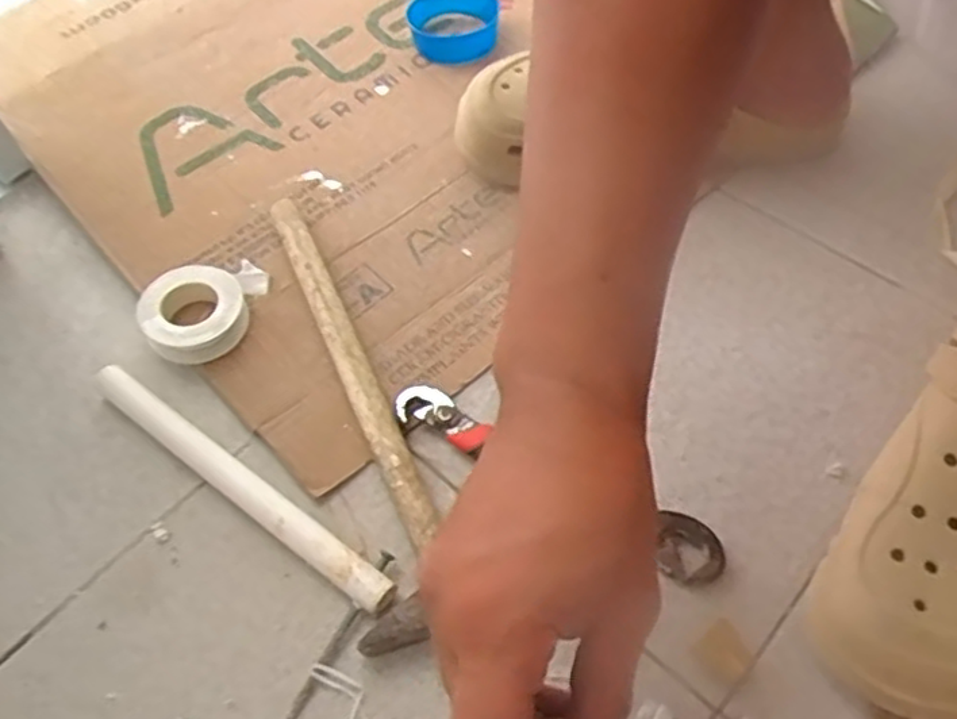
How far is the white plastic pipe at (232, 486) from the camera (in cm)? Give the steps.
Edge pixels: (97, 373), (387, 604)
Actual size ≈ 22.1 cm
Size in pixels = √((387 − 97)² + (604 − 373)²) = 371 px
Focal length ≈ 800 px
Depth = focal length × actual size ÷ size in pixels = 800 × 22.1 ÷ 371 = 47.7 cm
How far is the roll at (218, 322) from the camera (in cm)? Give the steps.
Edge pixels: (141, 294), (266, 294)
Actual size ≈ 8.4 cm
Size in pixels = 266 − 141 = 125 px
Depth = focal length × actual size ÷ size in pixels = 800 × 8.4 ÷ 125 = 53.8 cm
